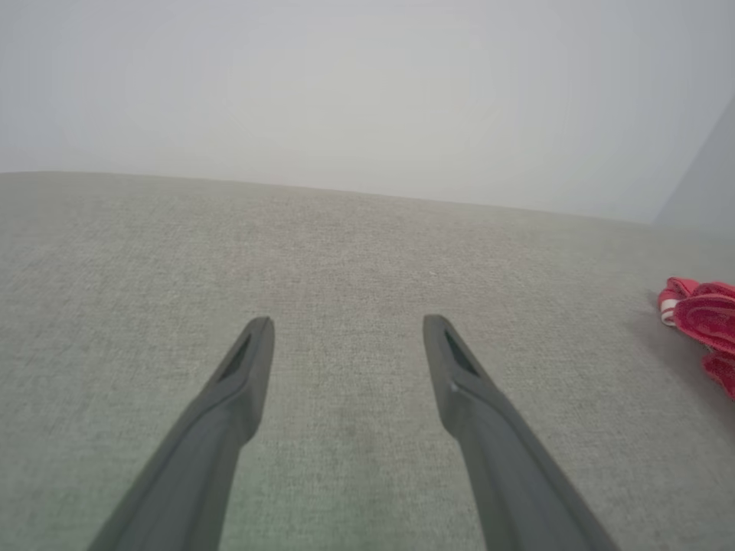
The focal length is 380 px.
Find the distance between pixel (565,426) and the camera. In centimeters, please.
18.3 cm

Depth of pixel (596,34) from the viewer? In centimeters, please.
48.1 cm

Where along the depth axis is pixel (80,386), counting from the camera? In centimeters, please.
16.3 cm

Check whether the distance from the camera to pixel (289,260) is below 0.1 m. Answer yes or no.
no

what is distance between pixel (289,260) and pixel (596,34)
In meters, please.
0.520 m

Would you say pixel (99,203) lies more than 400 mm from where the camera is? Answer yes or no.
no

